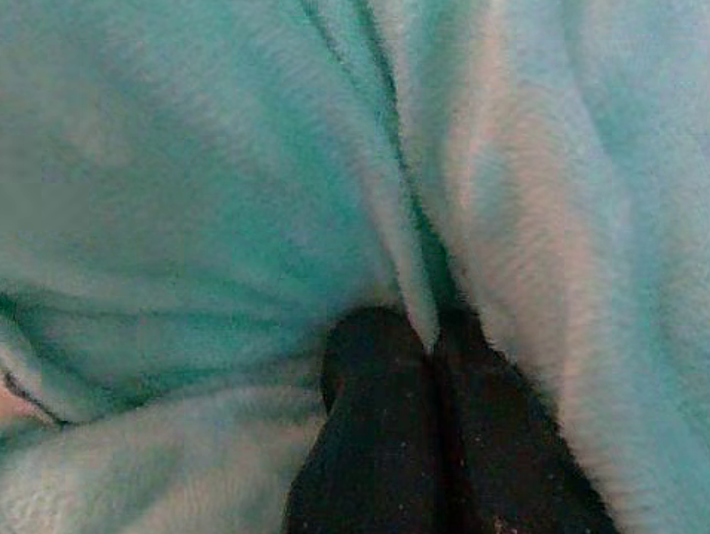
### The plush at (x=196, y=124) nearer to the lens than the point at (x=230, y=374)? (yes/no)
Yes.

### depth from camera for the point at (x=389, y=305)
Roughly 9.1 cm.

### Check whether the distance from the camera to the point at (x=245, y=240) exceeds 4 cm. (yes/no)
Yes.

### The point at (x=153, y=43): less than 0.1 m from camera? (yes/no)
Yes.

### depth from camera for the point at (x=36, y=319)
8.7 cm, roughly.

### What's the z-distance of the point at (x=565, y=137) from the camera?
It's 6.3 cm away.

